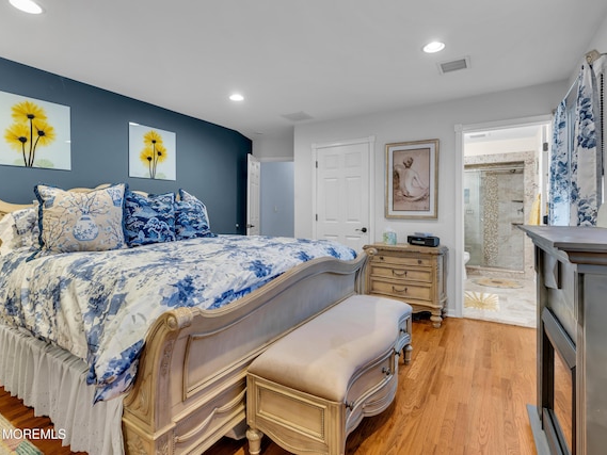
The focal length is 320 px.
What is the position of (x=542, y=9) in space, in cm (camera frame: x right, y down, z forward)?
(149, -136, 199)

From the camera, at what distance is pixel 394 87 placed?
10.5 feet

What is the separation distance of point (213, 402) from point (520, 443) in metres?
1.52

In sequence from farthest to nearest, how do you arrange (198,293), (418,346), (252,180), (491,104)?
(252,180), (491,104), (418,346), (198,293)

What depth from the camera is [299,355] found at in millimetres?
1463

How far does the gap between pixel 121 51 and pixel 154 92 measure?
0.82 metres

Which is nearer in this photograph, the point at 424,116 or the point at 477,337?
the point at 477,337

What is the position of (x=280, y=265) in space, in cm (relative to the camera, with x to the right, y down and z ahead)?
(-13, 22, 179)

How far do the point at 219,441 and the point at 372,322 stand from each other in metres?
1.03

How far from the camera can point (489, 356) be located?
8.43 ft

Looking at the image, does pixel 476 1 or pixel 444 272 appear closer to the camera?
pixel 476 1

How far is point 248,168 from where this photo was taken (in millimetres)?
4860

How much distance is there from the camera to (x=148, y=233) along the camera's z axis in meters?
2.46

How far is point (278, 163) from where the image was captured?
19.0ft

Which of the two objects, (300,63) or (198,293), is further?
(300,63)

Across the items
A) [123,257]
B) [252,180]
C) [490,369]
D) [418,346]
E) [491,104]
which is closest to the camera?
[123,257]

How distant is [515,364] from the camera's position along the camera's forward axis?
7.92 ft

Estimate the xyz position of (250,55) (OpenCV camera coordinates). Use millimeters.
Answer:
(-432, -1384, 2557)

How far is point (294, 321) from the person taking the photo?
1.96 meters

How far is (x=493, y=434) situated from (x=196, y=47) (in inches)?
123

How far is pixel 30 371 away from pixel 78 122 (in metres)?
2.26

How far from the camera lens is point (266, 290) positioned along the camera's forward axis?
5.23 ft

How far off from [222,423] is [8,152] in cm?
279
